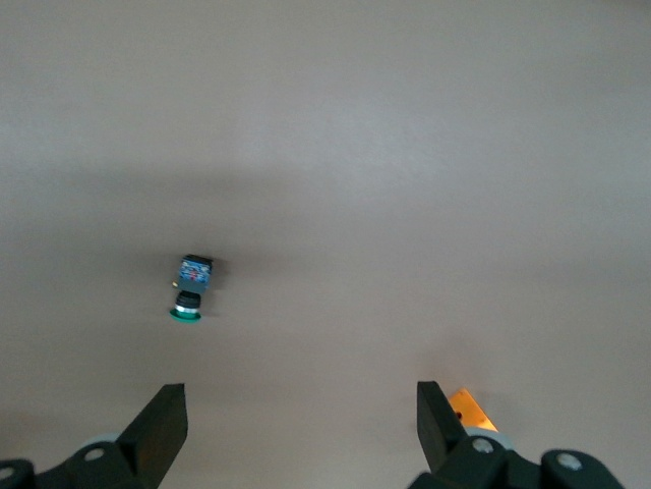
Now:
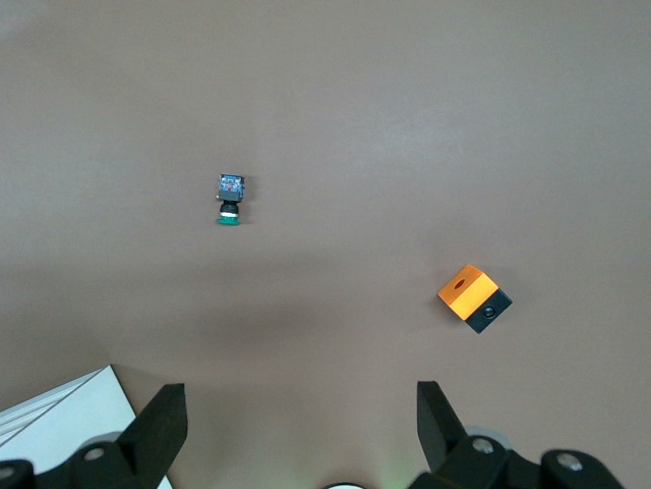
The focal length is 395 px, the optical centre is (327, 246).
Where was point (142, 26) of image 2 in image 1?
[92, 38]
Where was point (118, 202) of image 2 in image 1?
[33, 268]
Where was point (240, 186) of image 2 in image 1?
[206, 276]
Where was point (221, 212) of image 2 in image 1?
[178, 305]
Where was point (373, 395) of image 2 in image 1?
out of view
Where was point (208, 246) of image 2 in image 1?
[154, 337]
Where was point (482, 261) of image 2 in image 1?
[478, 384]
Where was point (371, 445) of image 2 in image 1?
out of view
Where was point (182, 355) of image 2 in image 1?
hidden
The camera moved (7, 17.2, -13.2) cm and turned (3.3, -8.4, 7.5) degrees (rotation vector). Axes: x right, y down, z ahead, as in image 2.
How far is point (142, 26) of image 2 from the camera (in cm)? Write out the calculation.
Same point in image 1: (92, 38)
Lens distortion: small
With the camera's turn undone = (92, 38) rotated by (-3.3, 8.4, -7.5) degrees = (148, 106)
Shift in y = 106 - 26 = 80 px
Pixels from centre = 106 - 246 = -140 px
Depth = (focal length * move down - pixels from centre * move ahead) / shift = (395 * 17.2 - (-140) * (-13.2)) / 80 = (6794 - 1848) / 80 = 4946 / 80 = 61.8 cm
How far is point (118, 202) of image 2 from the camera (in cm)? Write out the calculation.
Same point in image 1: (33, 268)
Lens distortion: small
With the camera's turn undone = (33, 268) rotated by (-3.3, 8.4, -7.5) degrees = (119, 319)
Shift in y = 319 - 202 = 117 px
Pixels from centre = 319 - 246 = 73 px
Depth = (focal length * move down - pixels from centre * move ahead) / shift = (395 * 17.2 - 73 * (-13.2)) / 117 = (6794 - (-963.6)) / 117 = 7757.6 / 117 = 66.3 cm
